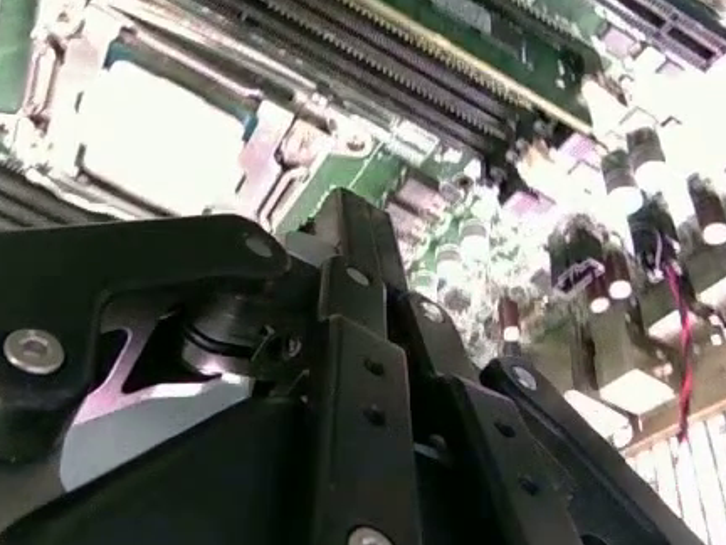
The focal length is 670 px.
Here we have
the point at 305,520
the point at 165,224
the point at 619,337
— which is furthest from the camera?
the point at 619,337

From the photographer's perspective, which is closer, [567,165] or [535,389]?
[535,389]

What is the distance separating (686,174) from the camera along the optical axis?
0.180 metres

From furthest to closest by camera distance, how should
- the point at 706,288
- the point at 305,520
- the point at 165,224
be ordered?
the point at 706,288, the point at 165,224, the point at 305,520

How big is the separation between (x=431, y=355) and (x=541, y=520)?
0.037 metres

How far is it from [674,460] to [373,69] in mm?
136

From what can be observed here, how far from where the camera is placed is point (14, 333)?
7.1cm

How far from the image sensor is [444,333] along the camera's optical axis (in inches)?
4.95

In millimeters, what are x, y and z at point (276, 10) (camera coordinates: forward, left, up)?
(160, 21, 63)

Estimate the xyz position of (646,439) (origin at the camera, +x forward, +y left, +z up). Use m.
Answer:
(0.205, -0.084, -0.050)

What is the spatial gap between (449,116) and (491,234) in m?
0.044

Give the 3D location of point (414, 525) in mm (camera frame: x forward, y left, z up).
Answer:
(71, -5, -27)

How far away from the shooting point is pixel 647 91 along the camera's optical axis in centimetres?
16.5

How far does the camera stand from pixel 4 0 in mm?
166

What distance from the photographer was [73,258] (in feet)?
0.286

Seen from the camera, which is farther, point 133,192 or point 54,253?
point 133,192

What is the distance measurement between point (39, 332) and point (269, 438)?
0.100 ft

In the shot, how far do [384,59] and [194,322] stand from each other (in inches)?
3.42

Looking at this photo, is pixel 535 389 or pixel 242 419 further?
pixel 535 389

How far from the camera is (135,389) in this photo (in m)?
0.101

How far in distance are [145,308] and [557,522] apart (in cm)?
6.2

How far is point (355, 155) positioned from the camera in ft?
0.615

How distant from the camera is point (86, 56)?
0.550ft
